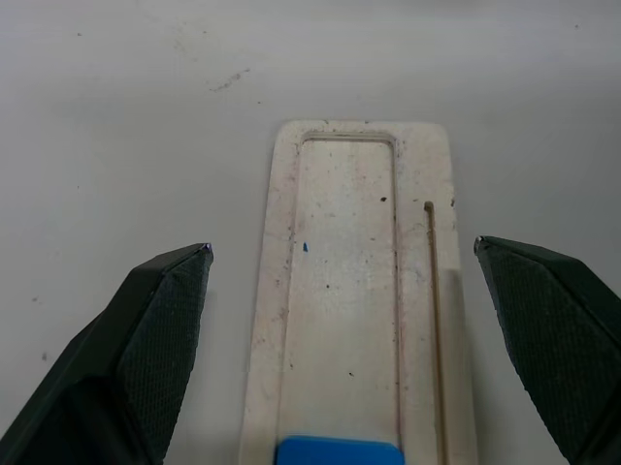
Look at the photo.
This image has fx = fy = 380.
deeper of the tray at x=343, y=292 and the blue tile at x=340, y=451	The tray
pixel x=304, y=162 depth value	13.2 centimetres
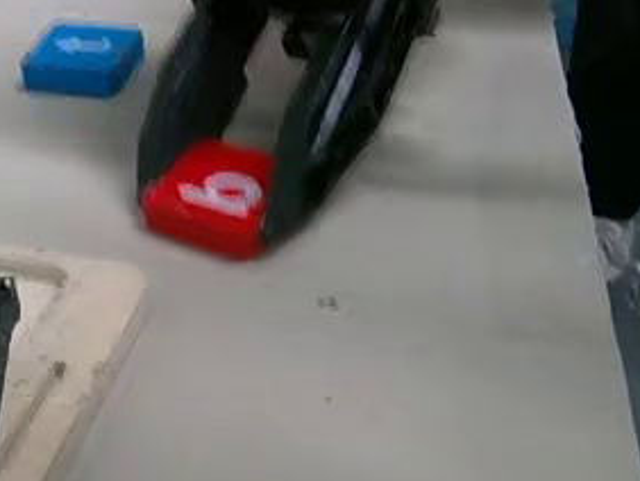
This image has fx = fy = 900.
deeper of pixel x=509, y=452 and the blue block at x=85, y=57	The blue block at x=85, y=57
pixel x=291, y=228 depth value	21.7 centimetres
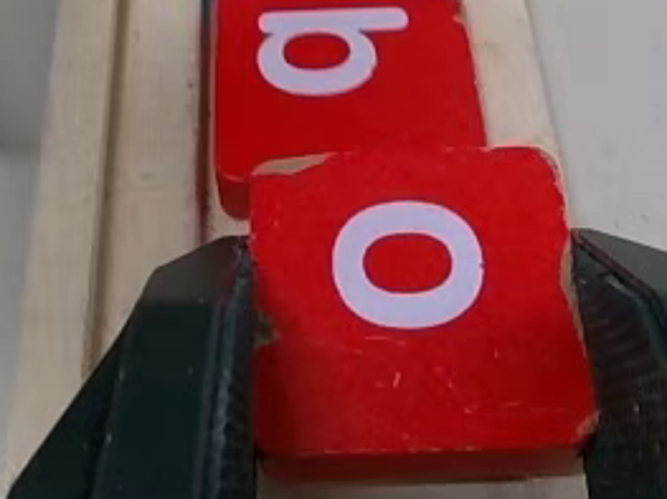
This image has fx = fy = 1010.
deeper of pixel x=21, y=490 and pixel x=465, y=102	Pixel x=465, y=102
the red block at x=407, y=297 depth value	9.4 centimetres
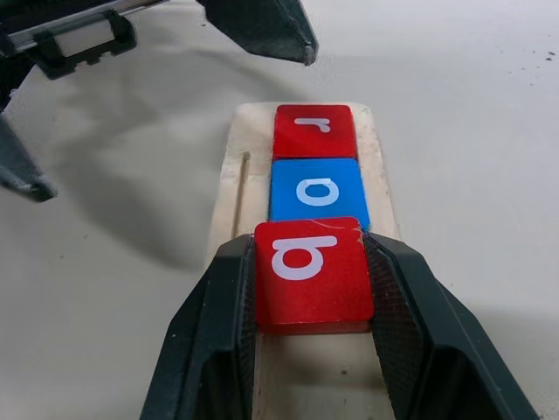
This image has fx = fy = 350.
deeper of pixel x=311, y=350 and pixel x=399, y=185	Pixel x=399, y=185
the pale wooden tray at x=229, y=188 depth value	12.4 centimetres
